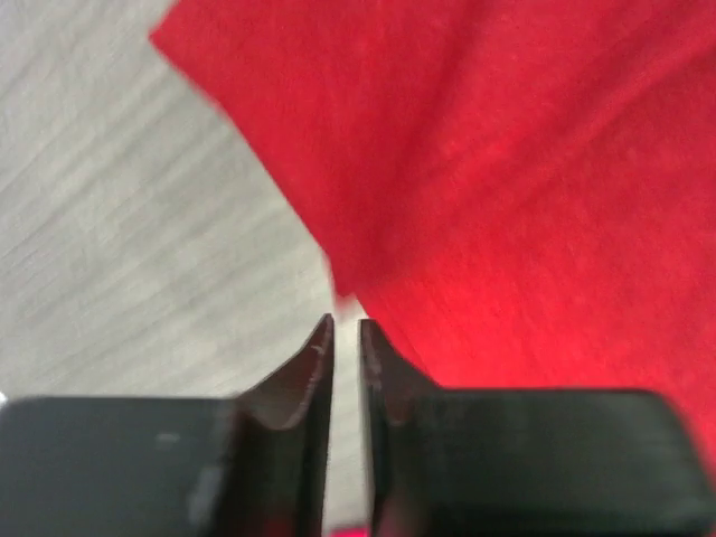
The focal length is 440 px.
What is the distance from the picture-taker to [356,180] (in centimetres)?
18.8

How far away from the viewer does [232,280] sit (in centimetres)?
21.9

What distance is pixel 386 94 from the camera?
17.3cm

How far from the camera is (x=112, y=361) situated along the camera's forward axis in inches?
9.99

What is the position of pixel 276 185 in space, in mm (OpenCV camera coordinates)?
(-36, -38, 195)

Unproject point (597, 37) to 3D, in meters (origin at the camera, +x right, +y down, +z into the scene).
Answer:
(0.084, -0.082, 0.153)

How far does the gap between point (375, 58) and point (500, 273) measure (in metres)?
0.103

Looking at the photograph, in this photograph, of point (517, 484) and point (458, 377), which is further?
point (458, 377)

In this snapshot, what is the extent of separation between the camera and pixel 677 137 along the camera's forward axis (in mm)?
161

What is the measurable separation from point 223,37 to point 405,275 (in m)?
0.125

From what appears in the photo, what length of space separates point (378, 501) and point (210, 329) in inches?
7.32

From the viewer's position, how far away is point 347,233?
19.8 centimetres

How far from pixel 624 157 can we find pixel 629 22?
46 mm

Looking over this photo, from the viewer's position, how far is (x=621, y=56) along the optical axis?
15.4 centimetres

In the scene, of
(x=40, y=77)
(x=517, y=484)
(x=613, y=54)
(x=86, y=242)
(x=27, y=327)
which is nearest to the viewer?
(x=517, y=484)

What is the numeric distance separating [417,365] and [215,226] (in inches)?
4.69

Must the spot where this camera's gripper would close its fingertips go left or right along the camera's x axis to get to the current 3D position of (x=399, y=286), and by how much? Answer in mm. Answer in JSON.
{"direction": "right", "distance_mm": 22}

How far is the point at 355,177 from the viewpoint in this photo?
18.8 cm

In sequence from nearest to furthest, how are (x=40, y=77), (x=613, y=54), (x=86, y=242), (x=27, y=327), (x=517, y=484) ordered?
(x=517, y=484) → (x=613, y=54) → (x=40, y=77) → (x=86, y=242) → (x=27, y=327)

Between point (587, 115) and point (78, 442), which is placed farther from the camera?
point (587, 115)

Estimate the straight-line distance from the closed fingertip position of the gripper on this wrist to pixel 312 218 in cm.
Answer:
6.7

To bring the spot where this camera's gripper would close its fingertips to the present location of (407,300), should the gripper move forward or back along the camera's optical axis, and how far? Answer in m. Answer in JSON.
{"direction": "forward", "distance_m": 0.056}

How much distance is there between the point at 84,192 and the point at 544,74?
0.701 ft

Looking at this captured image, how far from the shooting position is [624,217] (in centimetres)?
17.5

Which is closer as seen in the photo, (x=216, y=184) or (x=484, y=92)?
(x=484, y=92)

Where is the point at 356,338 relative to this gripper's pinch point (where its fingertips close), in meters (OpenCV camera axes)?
(0.002, 0.015, 0.070)

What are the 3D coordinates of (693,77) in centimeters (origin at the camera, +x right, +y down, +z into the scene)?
(11.8, -6.8, 15.3)
